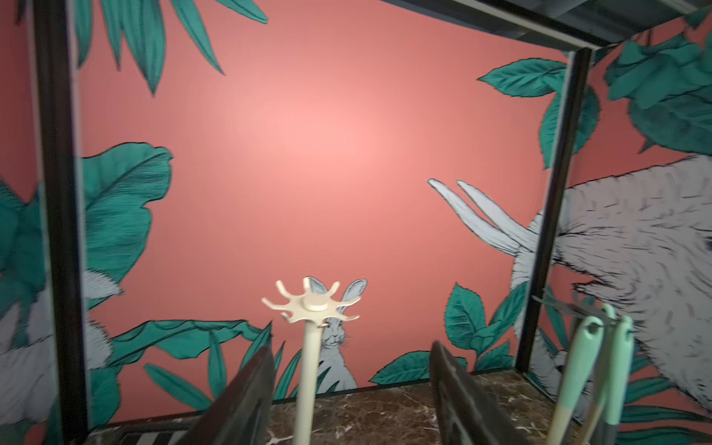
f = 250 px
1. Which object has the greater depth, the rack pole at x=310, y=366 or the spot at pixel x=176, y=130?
My answer is the spot at pixel x=176, y=130.
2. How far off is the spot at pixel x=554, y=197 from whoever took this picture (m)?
0.785 metres, roughly.
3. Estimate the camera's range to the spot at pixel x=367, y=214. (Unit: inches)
Its depth is about 25.8 inches.
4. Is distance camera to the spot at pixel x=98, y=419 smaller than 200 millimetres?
No
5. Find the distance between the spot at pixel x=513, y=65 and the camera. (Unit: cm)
Its depth is about 71.8 centimetres.
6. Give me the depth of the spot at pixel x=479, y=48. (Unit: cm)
68.8 centimetres from the camera.
